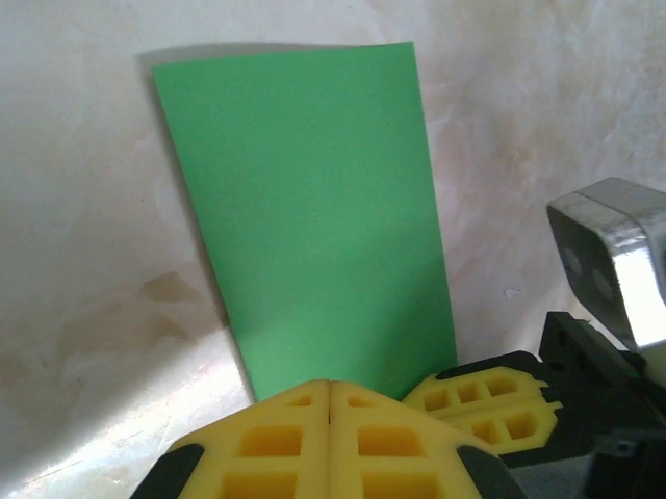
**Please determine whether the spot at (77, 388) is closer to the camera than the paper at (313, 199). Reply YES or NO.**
YES

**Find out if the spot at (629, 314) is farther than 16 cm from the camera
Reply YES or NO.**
NO

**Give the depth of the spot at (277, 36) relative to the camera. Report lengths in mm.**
about 113 mm

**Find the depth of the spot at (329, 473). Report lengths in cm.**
about 6 cm

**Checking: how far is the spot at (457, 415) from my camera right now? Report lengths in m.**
about 0.14 m

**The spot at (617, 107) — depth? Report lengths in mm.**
about 284 mm

